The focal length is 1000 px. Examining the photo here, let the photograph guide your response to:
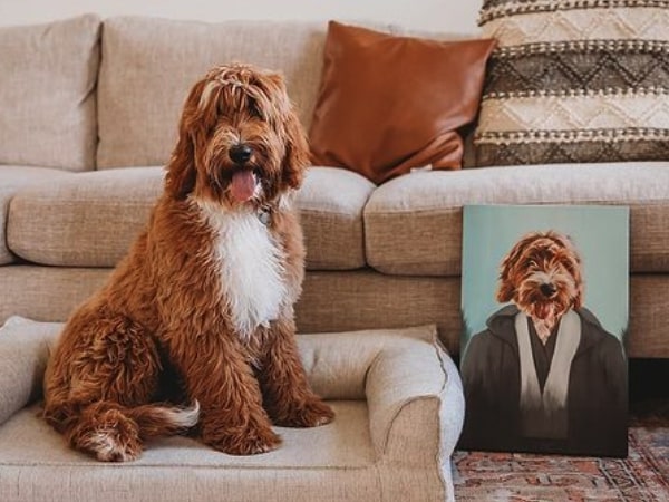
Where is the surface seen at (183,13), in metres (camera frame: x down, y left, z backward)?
(-0.80, 0.51, -3.38)

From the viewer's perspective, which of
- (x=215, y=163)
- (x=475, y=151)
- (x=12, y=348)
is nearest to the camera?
(x=215, y=163)

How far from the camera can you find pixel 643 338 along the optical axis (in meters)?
2.23

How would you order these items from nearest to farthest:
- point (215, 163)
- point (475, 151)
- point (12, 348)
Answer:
point (215, 163), point (12, 348), point (475, 151)

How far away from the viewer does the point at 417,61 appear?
9.12 feet

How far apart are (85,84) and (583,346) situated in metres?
1.78

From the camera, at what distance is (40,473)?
1723 millimetres

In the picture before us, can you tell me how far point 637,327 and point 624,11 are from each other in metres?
0.94

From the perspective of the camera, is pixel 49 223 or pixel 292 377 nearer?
pixel 292 377

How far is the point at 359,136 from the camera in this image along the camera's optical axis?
2752mm

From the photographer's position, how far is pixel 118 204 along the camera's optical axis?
2.34 m

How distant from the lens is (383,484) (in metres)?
1.70

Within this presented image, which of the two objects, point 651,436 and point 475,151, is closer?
point 651,436

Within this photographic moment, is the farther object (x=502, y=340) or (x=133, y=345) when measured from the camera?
(x=502, y=340)

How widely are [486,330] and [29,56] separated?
1738 mm

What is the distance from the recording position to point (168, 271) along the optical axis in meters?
1.83

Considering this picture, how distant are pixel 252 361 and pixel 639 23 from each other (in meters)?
1.49

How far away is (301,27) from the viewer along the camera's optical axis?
3023 mm

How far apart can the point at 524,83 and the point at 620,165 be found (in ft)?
1.43

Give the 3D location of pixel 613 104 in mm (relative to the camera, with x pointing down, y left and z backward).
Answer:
(-386, -736, -2635)

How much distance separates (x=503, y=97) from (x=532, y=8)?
27cm

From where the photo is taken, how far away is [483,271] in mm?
2203

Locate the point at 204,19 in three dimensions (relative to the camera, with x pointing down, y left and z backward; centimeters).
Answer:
(-78, 44, -336)
